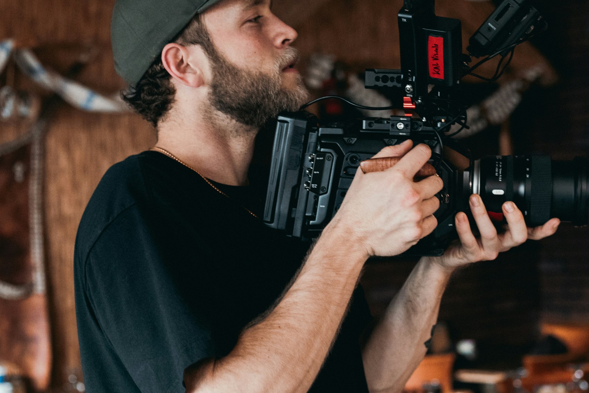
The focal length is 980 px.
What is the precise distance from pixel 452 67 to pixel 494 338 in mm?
4220

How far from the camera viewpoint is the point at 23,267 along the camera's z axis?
3.63 m

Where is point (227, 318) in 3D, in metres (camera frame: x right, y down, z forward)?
(-0.07, 0.13, 1.06)

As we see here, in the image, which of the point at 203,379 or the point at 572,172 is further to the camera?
the point at 572,172

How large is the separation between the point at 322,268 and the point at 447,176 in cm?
23

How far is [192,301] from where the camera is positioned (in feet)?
3.37

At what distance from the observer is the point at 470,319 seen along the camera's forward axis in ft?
16.9

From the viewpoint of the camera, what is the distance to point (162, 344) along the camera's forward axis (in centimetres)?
102

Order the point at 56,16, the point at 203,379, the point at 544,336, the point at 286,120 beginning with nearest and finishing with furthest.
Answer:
the point at 203,379 < the point at 286,120 < the point at 56,16 < the point at 544,336

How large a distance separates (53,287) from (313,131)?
267 cm

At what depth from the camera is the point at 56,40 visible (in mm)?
3513

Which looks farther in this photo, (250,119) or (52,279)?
(52,279)

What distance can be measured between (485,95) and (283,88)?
389 cm

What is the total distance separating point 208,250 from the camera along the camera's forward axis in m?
1.10

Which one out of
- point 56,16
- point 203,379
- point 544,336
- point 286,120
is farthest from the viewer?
point 544,336

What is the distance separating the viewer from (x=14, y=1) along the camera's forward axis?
11.3 feet

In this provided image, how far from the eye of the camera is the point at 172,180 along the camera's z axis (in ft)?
3.79

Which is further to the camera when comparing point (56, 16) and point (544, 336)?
point (544, 336)

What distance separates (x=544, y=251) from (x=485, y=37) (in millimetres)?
4195

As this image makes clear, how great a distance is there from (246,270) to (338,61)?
305cm

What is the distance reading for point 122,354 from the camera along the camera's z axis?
1.04 metres

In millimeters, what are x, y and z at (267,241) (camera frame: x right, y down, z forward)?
(-33, 55, 1227)

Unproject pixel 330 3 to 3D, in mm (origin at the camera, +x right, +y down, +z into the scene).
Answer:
(149, -811, 4085)
